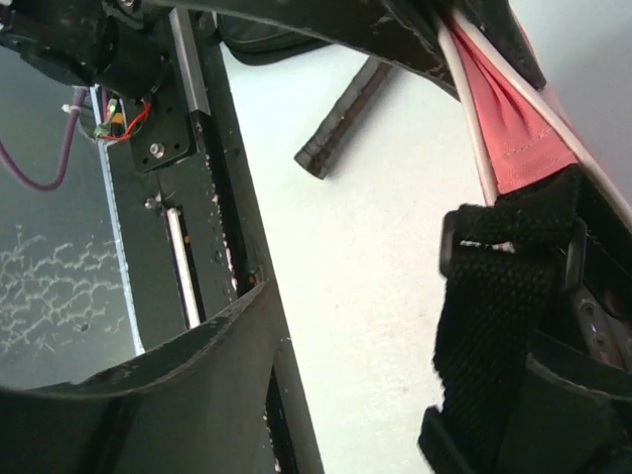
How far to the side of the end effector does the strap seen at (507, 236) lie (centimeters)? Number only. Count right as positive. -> +2.9
